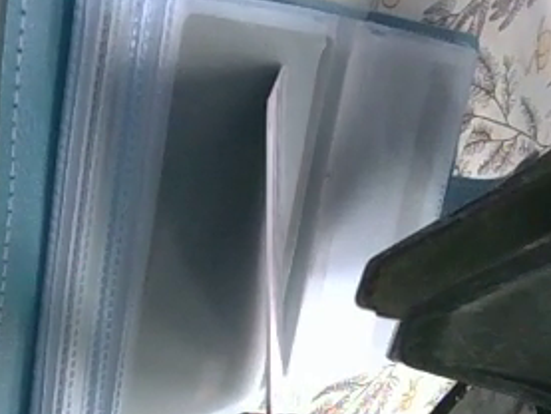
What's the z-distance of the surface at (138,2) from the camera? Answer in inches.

Estimated at 5.7in.

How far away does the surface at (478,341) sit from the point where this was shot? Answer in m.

Estimated at 0.177m.

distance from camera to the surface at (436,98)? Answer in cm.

Roughly 23.5cm from the viewpoint.

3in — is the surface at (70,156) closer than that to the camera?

no

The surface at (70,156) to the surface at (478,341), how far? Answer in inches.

I'd say 3.6in.

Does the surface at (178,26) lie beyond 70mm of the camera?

yes

